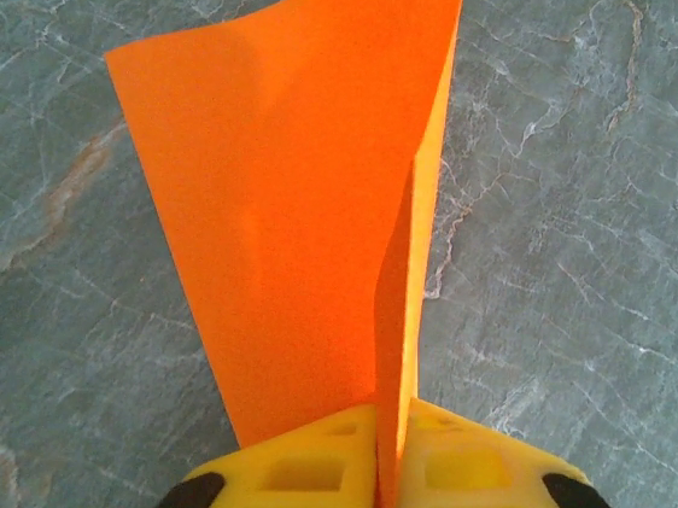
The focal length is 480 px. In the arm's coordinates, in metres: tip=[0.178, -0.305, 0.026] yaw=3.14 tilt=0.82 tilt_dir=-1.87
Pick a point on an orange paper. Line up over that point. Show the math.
Orange paper: pixel (285, 123)
Going straight down, the gripper lands at: (366, 422)
Error right in the image ≈ -0.023 m
Error up in the image ≈ 0.071 m
Image right, in the arm's axes = (cos(yaw), sin(yaw)) = (cos(3.14), sin(3.14)) = (-1.000, 0.002)
Image up, in the arm's axes = (-sin(yaw), cos(yaw)) = (-0.002, -1.000)
Move = error right · image right + error up · image up = -0.023 · (-1.000, 0.002) + 0.071 · (-0.002, -1.000) = (0.023, -0.071) m
Target = tip + move = (0.178, -0.305) + (0.023, -0.071) = (0.201, -0.376) m
Distance to move = √(0.023² + (-0.071)²) = 0.075 m
Lined up already (within 0.02 m)? 0.075 ≥ 0.02, so no
